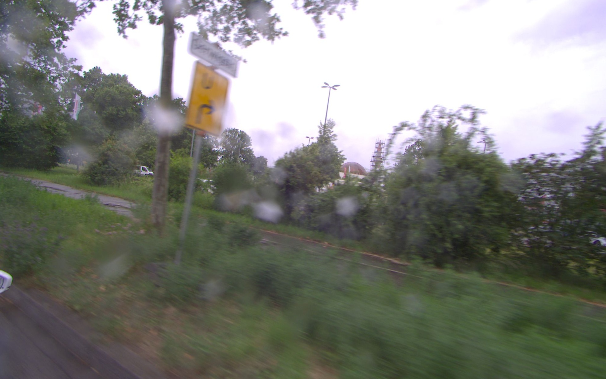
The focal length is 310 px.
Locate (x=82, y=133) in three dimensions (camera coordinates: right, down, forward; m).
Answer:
(-27.84, -7.79, 39.09)

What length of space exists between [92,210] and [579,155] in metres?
13.7

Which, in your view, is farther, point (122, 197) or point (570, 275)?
point (122, 197)

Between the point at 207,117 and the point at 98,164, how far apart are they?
20.7m

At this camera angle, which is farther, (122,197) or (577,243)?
(122,197)

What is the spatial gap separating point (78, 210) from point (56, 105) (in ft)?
28.1

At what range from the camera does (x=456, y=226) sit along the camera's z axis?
760cm

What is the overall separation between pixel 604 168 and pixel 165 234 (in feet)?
34.1

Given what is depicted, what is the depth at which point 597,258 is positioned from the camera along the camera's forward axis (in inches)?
322

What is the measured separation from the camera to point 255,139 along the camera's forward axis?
3.91 metres

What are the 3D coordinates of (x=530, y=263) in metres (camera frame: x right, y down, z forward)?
(6.28, 1.75, 8.66)

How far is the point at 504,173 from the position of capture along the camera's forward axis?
25.2 ft

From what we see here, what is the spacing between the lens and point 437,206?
785 centimetres

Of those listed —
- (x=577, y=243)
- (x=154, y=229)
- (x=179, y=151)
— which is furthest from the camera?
(x=179, y=151)

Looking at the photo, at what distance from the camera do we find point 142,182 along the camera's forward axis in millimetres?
18431

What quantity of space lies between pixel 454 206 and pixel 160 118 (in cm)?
677

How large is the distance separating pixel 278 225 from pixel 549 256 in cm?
854

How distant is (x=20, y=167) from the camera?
92.4 ft

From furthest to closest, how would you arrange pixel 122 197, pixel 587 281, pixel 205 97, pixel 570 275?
pixel 122 197 → pixel 587 281 → pixel 570 275 → pixel 205 97

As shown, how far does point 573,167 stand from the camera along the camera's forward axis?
8.04m

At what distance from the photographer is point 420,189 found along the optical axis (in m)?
8.15

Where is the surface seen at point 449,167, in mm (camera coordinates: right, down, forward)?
(3653, -743, 7811)

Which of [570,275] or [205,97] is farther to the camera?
[570,275]
